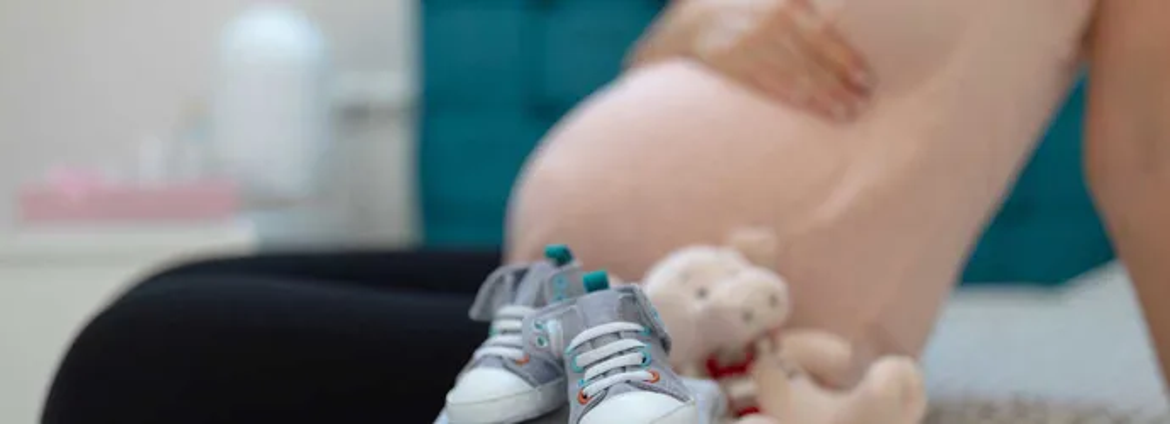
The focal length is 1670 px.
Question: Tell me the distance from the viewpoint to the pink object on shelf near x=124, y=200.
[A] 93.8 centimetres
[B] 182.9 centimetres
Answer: B

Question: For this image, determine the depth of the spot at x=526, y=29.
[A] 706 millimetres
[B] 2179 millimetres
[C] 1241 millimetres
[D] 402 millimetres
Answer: B

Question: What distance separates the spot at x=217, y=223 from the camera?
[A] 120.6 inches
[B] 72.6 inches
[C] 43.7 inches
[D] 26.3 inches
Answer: B

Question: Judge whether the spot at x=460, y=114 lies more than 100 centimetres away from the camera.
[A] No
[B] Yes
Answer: B

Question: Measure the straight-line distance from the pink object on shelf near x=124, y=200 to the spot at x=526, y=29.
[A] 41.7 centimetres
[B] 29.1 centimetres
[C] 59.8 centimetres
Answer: C

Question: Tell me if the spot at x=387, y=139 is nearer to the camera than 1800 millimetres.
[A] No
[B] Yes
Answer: A

